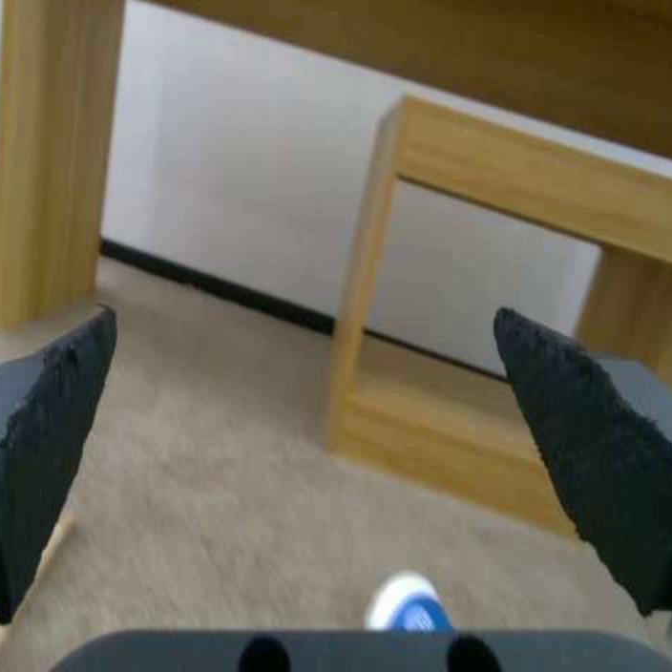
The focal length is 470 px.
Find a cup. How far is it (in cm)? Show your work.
Location: (409, 604)
Opposite edges: (370, 601), (440, 601)
Size in the image = 440 - 370 = 70 px
Physical size ≈ 7.7 cm
Depth = focal length × physical size / size in the image = 470 × 7.7 / 70 = 51.7 cm
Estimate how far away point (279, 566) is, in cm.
60.2
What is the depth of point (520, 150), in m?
0.75
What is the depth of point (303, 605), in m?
0.56
